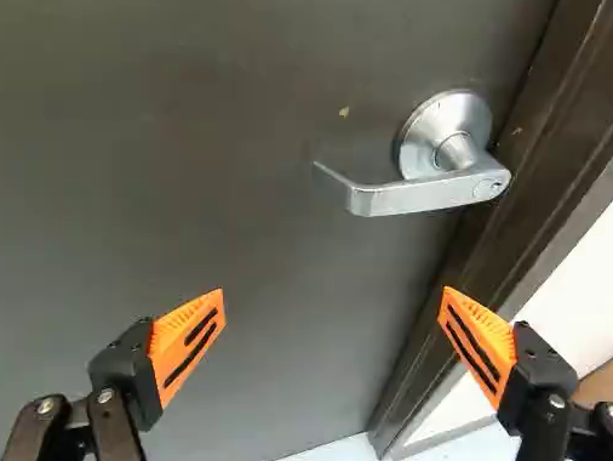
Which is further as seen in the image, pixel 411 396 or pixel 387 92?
pixel 411 396

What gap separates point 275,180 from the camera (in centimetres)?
23.9

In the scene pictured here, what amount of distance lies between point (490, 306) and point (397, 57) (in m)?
0.28

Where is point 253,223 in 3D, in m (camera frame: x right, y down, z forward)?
(-0.047, -0.006, 0.264)

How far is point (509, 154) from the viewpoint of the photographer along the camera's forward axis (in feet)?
0.81

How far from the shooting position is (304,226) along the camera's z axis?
0.918ft

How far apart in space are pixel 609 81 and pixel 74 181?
0.36 metres

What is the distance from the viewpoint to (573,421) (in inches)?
3.75

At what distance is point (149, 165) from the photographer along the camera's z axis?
21.1cm

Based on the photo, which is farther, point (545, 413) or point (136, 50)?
point (136, 50)

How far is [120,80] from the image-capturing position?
174mm

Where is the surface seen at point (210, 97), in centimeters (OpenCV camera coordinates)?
(-6.1, -8.5, 19.0)

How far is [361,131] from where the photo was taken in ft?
0.74

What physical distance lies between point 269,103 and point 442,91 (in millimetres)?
134

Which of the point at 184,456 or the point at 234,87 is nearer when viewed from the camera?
the point at 234,87

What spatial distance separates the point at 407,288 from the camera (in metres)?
0.40

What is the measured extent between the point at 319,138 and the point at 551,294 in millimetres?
375

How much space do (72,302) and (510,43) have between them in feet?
1.40

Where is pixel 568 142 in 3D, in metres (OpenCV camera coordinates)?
(0.197, -0.066, 0.203)

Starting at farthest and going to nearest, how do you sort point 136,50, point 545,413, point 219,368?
point 219,368 → point 136,50 → point 545,413

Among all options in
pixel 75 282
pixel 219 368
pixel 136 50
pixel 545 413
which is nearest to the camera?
pixel 545 413

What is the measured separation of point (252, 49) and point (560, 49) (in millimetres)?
216

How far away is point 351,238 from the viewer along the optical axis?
0.31 metres
